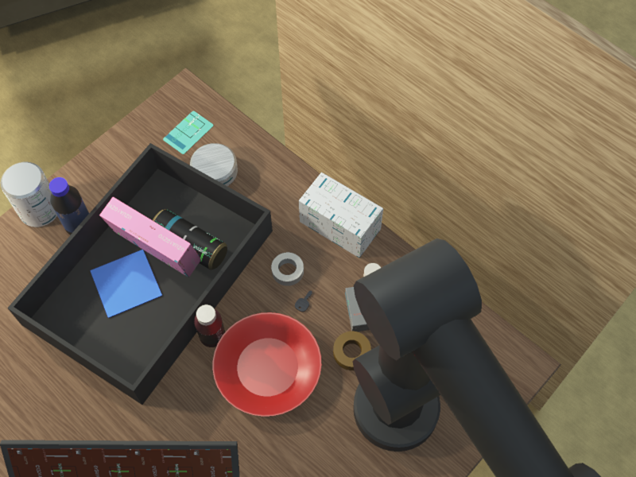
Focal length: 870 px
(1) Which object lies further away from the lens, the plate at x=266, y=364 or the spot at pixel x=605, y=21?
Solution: The spot at pixel x=605, y=21
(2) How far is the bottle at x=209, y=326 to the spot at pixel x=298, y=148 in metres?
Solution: 1.0 m
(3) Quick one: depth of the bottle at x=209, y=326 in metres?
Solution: 1.4 m
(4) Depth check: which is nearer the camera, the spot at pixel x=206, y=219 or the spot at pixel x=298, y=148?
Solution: The spot at pixel x=206, y=219
